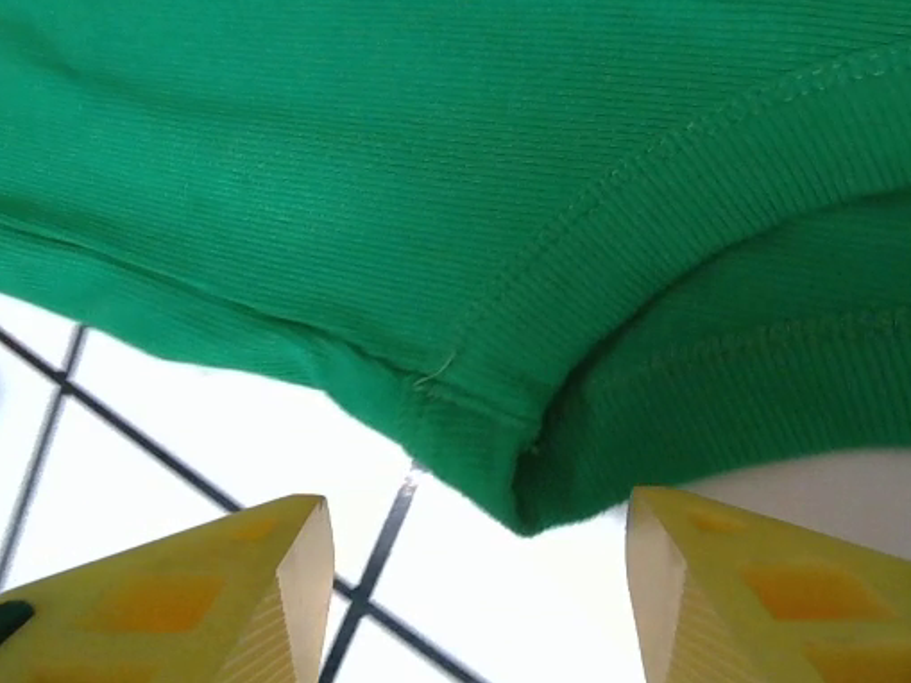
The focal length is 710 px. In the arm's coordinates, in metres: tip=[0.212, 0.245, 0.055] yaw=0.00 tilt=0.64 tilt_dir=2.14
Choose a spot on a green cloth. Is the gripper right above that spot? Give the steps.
Green cloth: pixel (602, 154)
Spot straight below the gripper: (554, 469)
Offset right in the picture: about 0.011 m
Offset up in the picture: about 0.056 m
Picture right, in the arm's axes = (cos(yaw), sin(yaw)) = (cos(0.00), sin(0.00)) = (1.000, 0.000)
Picture up, in the arm's axes = (-sin(yaw), cos(yaw)) = (0.000, 1.000)
Move = offset right * picture right + offset up * picture up = 0.011 * (1.000, 0.000) + 0.056 * (0.000, 1.000) = (0.011, 0.056) m
Target = tip + move = (0.212, 0.245) + (0.011, 0.056) = (0.223, 0.301) m
Distance to move = sqrt(0.011^2 + 0.056^2) = 0.057 m
Lined up (within 0.02 m)? 0.057 >= 0.02, so no
